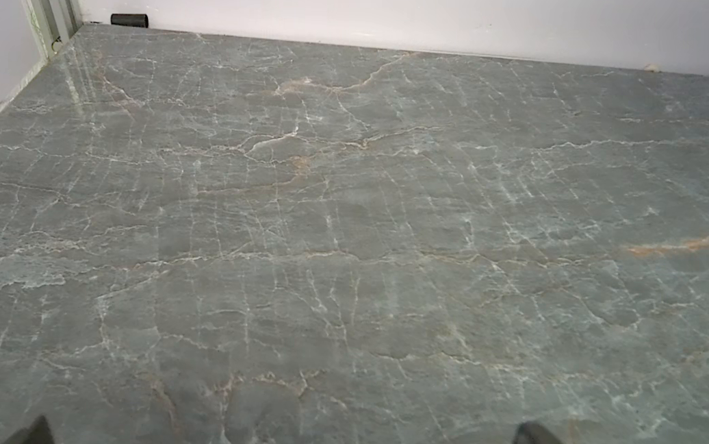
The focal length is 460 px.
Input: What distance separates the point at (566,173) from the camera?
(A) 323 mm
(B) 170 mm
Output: A
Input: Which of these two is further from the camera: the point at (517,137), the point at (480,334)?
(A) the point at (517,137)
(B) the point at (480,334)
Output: A
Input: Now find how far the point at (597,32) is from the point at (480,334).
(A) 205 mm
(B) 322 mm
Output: B
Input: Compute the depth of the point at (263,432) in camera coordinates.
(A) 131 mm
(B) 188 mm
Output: B
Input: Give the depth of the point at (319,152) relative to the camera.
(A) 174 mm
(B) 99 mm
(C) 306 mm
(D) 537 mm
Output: C
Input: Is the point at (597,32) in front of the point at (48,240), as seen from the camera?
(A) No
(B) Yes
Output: A
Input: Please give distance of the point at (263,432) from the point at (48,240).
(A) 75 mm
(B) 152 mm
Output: B
